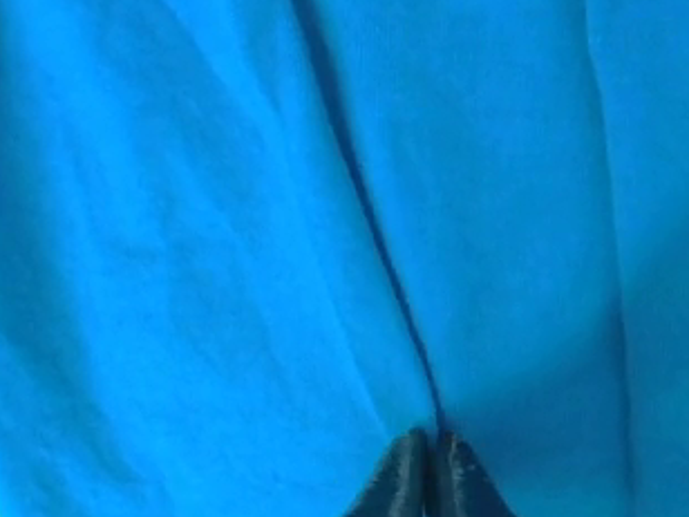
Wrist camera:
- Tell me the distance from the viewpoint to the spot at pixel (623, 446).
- Approximately 5.3 inches
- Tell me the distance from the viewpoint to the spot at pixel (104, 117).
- Approximately 5.8 inches
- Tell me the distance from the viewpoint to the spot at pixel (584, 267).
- Approximately 5.0 inches
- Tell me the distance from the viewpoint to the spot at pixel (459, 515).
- Approximately 4.2 inches
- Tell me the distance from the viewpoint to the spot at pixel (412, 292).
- Approximately 5.4 inches
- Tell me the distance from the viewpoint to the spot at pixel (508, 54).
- Approximately 4.8 inches
